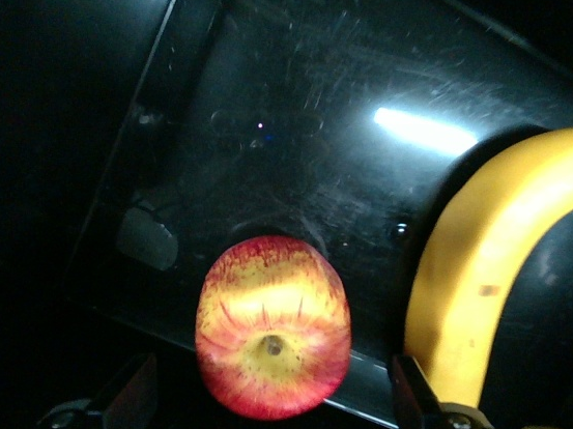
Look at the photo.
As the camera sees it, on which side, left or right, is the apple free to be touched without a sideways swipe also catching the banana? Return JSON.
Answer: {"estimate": "left"}
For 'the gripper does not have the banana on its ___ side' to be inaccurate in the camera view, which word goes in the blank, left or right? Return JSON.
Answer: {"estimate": "right"}
